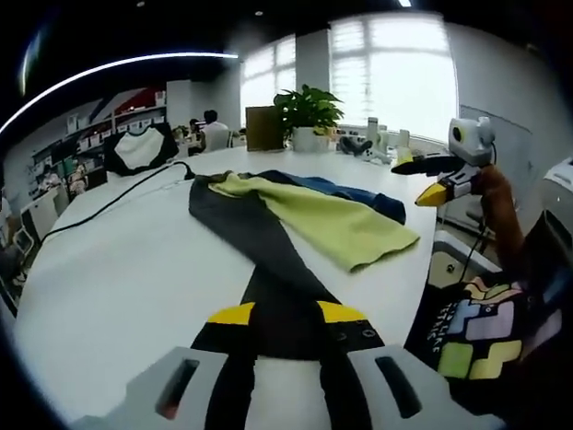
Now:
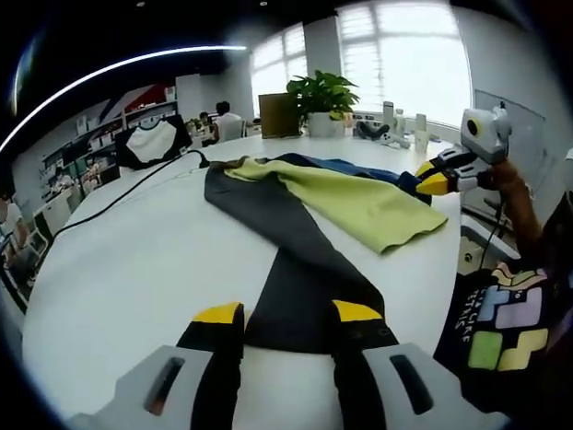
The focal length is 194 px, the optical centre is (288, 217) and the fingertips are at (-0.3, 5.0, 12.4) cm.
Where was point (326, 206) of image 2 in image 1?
[302, 225]
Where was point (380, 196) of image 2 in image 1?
[354, 216]
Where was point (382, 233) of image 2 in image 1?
[353, 252]
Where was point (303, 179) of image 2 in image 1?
[282, 197]
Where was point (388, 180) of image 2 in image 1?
[363, 201]
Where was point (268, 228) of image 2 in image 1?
[247, 245]
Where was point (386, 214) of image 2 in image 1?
[358, 233]
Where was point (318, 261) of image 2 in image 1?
[290, 279]
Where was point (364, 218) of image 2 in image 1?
[337, 237]
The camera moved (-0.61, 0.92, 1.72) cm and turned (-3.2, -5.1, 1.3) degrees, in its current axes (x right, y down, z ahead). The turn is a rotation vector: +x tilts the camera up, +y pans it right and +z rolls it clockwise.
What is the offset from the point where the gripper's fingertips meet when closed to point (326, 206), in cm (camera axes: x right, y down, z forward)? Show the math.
Match in image 1: (302, 225)
Lens distortion: small
With the camera's turn undone = (302, 225) rotated by (3.2, 5.1, -1.3) degrees = (320, 214)
Shift in y = 214 - 206 = 8 px, too small to triangulate
Depth by eye ≈ 23.3 cm
Right of the camera = (x - centre x) × depth / focal length = (326 - 288) × 23.3 / 194 = 4.6 cm
Down from the camera = (y - centre y) × depth / focal length = (206 - 217) × 23.3 / 194 = -1.3 cm
Offset = (right, down, depth) - fingertips = (4.6, -1.3, 23.3) - (-0.3, 5.0, 12.4) = (4.9, -6.3, 10.9) cm
Between the fingers? no
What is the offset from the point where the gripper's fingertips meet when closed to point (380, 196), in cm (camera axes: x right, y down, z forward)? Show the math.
Match in image 1: (354, 216)
Lens distortion: small
With the camera's turn undone = (354, 216) rotated by (3.2, 5.1, -1.3) degrees = (374, 203)
Shift in y = 203 - 196 = 7 px, too small to triangulate
Depth by eye ≈ 22.1 cm
Right of the camera ≈ 11.4 cm
Down from the camera ≈ -2.6 cm
Offset = (right, down, depth) - fingertips = (11.4, -2.6, 22.1) - (-0.3, 5.0, 12.4) = (11.7, -7.6, 9.7) cm
Between the fingers? no
